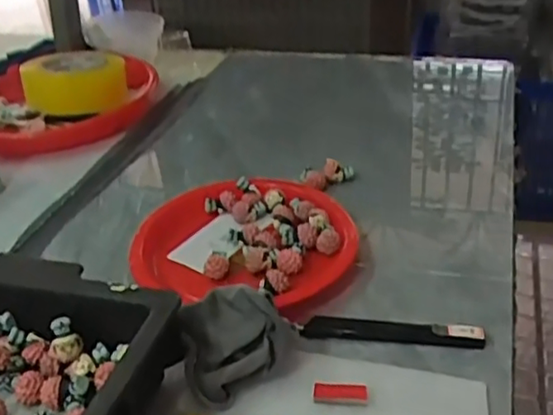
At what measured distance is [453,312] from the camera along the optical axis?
0.473 metres

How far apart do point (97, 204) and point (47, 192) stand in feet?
0.216

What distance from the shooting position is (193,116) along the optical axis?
0.803 m

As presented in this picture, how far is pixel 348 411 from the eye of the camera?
398mm

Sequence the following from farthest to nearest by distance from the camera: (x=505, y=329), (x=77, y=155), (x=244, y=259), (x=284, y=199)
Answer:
(x=77, y=155)
(x=284, y=199)
(x=244, y=259)
(x=505, y=329)

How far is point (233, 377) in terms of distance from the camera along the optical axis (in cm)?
40.9

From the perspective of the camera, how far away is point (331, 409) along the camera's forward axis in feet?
1.314

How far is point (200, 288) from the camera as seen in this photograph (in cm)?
51.5

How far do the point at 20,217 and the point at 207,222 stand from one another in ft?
0.627

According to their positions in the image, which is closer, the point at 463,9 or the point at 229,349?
the point at 229,349

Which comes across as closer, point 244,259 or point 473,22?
point 244,259

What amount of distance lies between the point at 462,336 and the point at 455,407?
6.4 cm

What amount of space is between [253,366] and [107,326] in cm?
9.9

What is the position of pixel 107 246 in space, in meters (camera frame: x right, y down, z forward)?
(-0.150, 0.035, 0.580)

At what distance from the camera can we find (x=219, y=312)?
43.3 centimetres

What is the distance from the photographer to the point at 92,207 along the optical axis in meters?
0.630

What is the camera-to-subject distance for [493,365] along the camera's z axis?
1.400ft

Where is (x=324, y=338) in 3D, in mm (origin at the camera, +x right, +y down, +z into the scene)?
(34, 92, 459)

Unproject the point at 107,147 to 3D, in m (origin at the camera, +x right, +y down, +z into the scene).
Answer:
(-0.194, -0.068, 0.744)

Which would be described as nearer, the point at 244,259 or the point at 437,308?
the point at 437,308

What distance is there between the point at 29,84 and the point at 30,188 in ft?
0.627

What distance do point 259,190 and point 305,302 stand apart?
0.490 feet

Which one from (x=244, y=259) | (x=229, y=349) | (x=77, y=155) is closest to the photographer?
(x=229, y=349)
